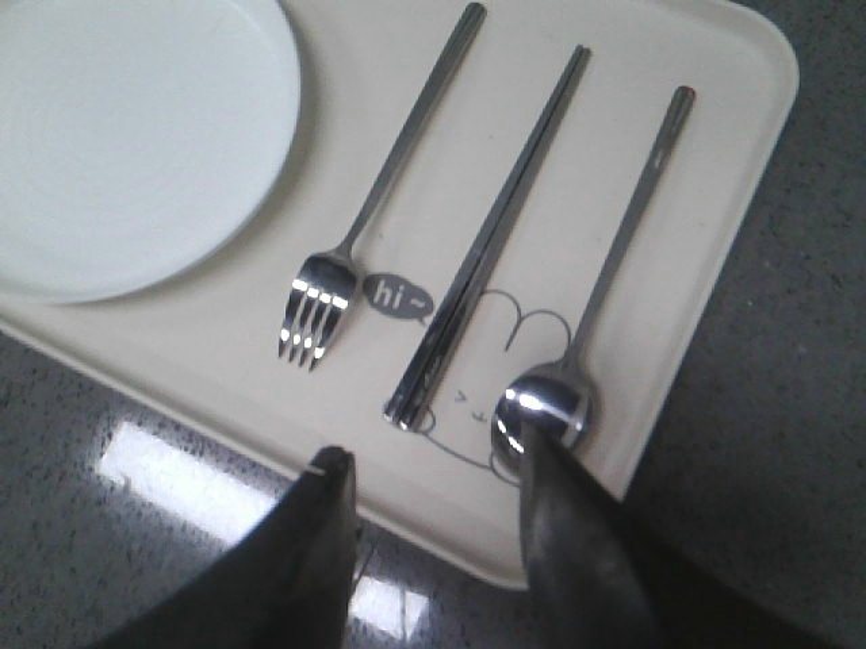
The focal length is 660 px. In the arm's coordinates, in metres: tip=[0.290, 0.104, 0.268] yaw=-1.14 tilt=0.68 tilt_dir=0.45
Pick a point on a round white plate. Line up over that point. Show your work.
Round white plate: pixel (149, 111)
Going straight down, the gripper lands at: (452, 513)
Error right in the image ≈ -0.130 m
Error up in the image ≈ 0.176 m
Image right, in the arm's axes = (cos(yaw), sin(yaw)) = (cos(-1.14), sin(-1.14)) = (0.418, -0.909)
Image up, in the arm's axes = (-sin(yaw), cos(yaw)) = (0.909, 0.418)
Move = error right × image right + error up × image up = -0.130 × (0.418, -0.909) + 0.176 × (0.909, 0.418) = (0.106, 0.192) m
Target = tip + move = (0.290, 0.104) + (0.106, 0.192) = (0.396, 0.296) m
Distance to move = √(0.106² + 0.192²) = 0.219 m
Lined up before moving (within 0.02 m)? 0.219 ≥ 0.02, so no
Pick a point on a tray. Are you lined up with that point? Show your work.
Tray: pixel (187, 344)
Going straight down, the gripper lands at: (452, 513)
Error right in the image ≈ -0.108 m
Error up in the image ≈ 0.069 m
Image right, in the arm's axes = (cos(yaw), sin(yaw)) = (cos(-1.14), sin(-1.14)) = (0.418, -0.909)
Image up, in the arm's axes = (-sin(yaw), cos(yaw)) = (0.909, 0.418)
Move = error right × image right + error up × image up = -0.108 × (0.418, -0.909) + 0.069 × (0.909, 0.418) = (0.018, 0.127) m
Target = tip + move = (0.290, 0.104) + (0.018, 0.127) = (0.308, 0.231) m
Distance to move = √(0.018² + 0.127²) = 0.128 m
Lined up (within 0.02 m)? 0.128 ≥ 0.02, so no
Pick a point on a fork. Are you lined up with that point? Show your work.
Fork: pixel (326, 283)
Going straight down, the gripper lands at: (452, 513)
Error right in the image ≈ -0.047 m
Error up in the image ≈ 0.089 m
Image right, in the arm's axes = (cos(yaw), sin(yaw)) = (cos(-1.14), sin(-1.14)) = (0.418, -0.909)
Image up, in the arm's axes = (-sin(yaw), cos(yaw)) = (0.909, 0.418)
Move = error right × image right + error up × image up = -0.047 × (0.418, -0.909) + 0.089 × (0.909, 0.418) = (0.061, 0.080) m
Target = tip + move = (0.290, 0.104) + (0.061, 0.080) = (0.351, 0.184) m
Distance to move = √(0.061² + 0.080²) = 0.101 m
Lined up (within 0.02 m)? 0.101 ≥ 0.02, so no
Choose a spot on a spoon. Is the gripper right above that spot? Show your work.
Spoon: pixel (551, 399)
Going straight down, the gripper lands at: (452, 513)
Error right in the image ≈ 0.039 m
Error up in the image ≈ 0.040 m
Image right, in the arm's axes = (cos(yaw), sin(yaw)) = (cos(-1.14), sin(-1.14)) = (0.418, -0.909)
Image up, in the arm's axes = (-sin(yaw), cos(yaw)) = (0.909, 0.418)
Move = error right × image right + error up × image up = 0.039 × (0.418, -0.909) + 0.040 × (0.909, 0.418) = (0.053, -0.019) m
Target = tip + move = (0.290, 0.104) + (0.053, -0.019) = (0.343, 0.085) m
Distance to move = √(0.053² + (-0.019)²) = 0.056 m
Lined up (within 0.02 m)? 0.056 ≥ 0.02, so no
